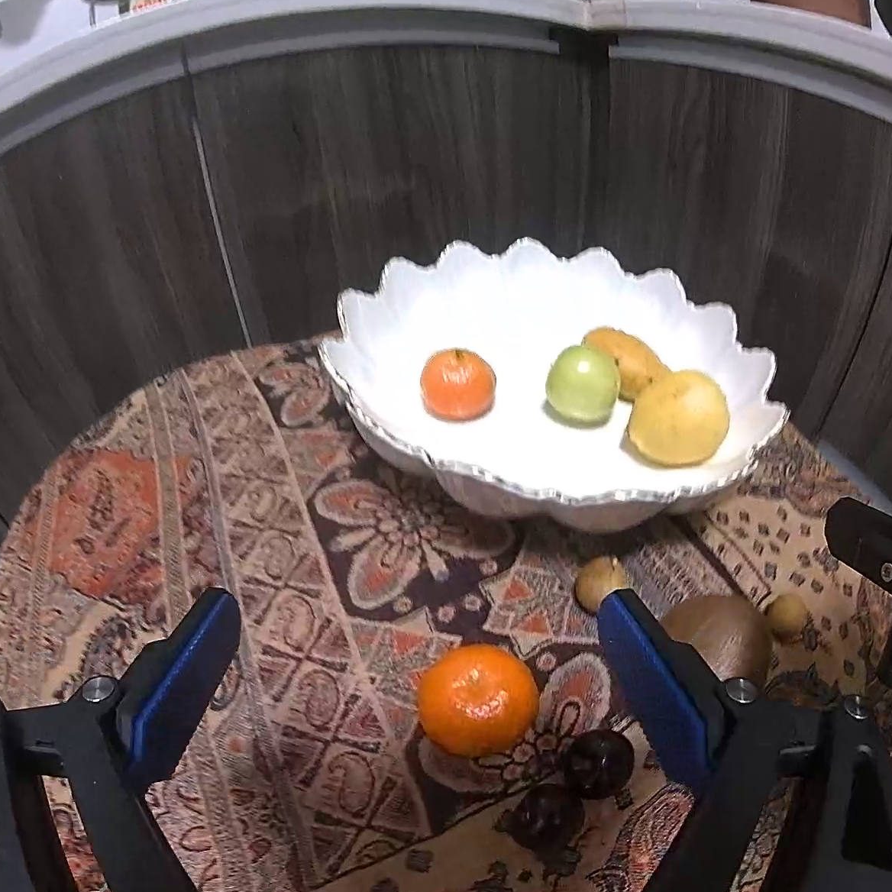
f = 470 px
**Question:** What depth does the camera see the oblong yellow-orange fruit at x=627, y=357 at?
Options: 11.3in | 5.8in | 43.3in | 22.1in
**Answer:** 11.3in

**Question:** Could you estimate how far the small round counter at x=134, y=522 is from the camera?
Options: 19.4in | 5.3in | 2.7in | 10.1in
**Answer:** 10.1in

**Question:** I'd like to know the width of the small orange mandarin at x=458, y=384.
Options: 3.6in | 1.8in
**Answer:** 1.8in

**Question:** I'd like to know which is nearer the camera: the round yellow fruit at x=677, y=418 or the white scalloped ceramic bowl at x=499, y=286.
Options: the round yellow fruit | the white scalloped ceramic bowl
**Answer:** the round yellow fruit

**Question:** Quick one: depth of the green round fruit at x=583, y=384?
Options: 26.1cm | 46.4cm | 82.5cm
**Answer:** 26.1cm

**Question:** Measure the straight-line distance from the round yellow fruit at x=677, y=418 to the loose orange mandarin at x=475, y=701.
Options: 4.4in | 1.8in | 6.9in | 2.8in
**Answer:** 6.9in

